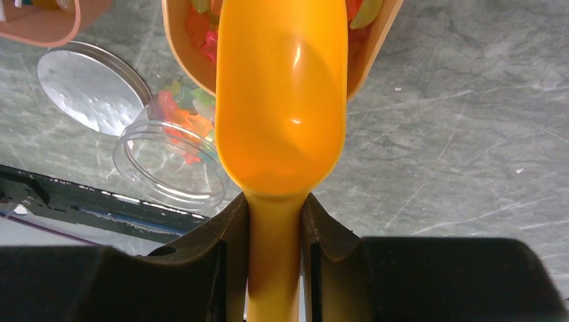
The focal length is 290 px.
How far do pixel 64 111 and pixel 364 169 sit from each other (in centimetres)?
27.9

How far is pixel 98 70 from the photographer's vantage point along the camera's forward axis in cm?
20.7

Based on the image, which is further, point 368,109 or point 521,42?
point 368,109

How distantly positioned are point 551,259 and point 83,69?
1.653 ft

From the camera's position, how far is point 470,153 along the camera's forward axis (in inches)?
9.10

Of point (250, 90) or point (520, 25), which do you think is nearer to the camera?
point (250, 90)

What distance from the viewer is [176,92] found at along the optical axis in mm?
217

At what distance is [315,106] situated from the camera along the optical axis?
4.76 inches

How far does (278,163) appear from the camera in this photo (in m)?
0.124

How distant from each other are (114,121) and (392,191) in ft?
0.851

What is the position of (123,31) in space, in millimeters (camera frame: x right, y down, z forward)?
(-112, -86, 194)

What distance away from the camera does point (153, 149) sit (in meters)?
0.286

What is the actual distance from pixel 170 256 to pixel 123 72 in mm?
193

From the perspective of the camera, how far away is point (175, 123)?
0.745 feet

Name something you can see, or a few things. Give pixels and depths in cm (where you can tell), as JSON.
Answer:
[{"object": "orange scoop", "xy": [282, 100], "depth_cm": 12.0}, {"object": "clear jar", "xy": [158, 178]}]

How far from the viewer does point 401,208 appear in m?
0.301

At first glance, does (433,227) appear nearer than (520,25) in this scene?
No

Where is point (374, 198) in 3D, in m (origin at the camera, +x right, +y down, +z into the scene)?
(0.086, 0.039, 0.293)
